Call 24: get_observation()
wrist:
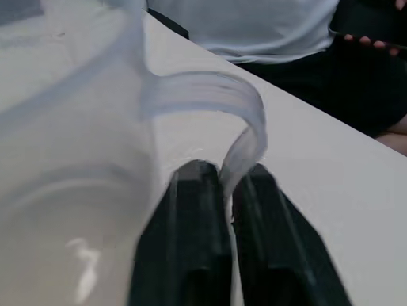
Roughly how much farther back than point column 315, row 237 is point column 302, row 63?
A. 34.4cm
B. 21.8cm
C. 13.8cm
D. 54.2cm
D
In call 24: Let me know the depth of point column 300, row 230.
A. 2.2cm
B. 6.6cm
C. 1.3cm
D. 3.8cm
B
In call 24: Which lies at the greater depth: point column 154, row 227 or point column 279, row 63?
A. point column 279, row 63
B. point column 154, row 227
A
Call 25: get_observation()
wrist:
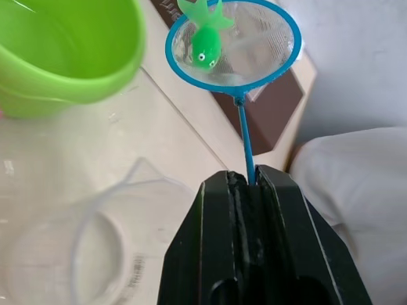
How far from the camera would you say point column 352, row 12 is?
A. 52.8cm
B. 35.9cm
A
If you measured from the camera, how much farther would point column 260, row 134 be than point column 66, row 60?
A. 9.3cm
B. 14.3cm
B
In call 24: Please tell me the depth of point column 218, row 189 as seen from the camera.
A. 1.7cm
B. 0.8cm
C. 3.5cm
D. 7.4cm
D
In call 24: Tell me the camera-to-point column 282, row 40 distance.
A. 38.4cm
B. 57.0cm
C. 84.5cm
B
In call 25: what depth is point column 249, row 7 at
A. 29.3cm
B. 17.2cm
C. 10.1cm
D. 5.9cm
B
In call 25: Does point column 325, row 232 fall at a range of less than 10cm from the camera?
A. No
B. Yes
B
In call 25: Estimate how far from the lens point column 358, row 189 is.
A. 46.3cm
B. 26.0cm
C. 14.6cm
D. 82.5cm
A
